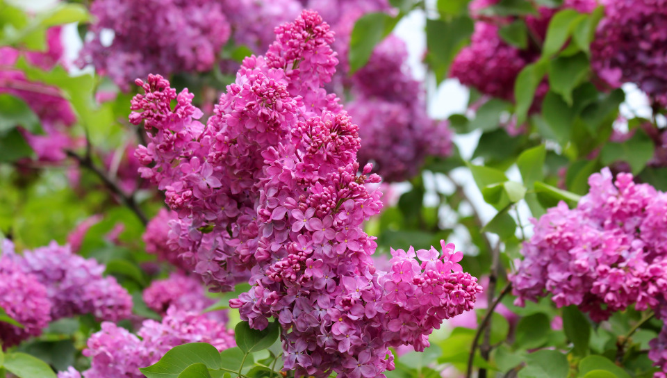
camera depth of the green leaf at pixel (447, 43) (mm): 938
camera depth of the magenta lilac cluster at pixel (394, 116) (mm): 1003
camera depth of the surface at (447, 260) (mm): 603
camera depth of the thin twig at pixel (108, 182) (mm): 1002
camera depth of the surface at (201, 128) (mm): 647
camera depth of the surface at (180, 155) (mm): 644
